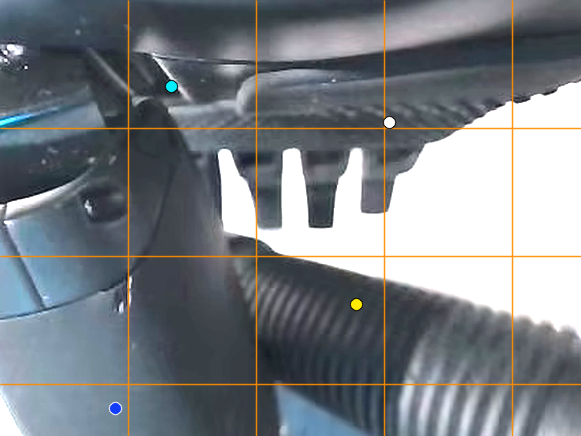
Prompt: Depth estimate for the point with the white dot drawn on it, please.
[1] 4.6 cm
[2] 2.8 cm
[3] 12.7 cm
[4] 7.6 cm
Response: [4]

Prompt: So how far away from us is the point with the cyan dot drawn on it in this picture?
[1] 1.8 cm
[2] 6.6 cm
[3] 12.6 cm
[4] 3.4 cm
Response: [2]

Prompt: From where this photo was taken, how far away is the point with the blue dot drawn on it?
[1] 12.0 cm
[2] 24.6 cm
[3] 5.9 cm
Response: [3]

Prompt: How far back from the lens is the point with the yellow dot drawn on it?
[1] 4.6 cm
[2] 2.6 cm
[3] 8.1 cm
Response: [3]

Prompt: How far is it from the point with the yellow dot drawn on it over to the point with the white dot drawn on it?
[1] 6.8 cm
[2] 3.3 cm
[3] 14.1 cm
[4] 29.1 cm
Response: [2]

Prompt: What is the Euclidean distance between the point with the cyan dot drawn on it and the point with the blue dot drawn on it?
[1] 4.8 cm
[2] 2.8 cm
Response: [1]

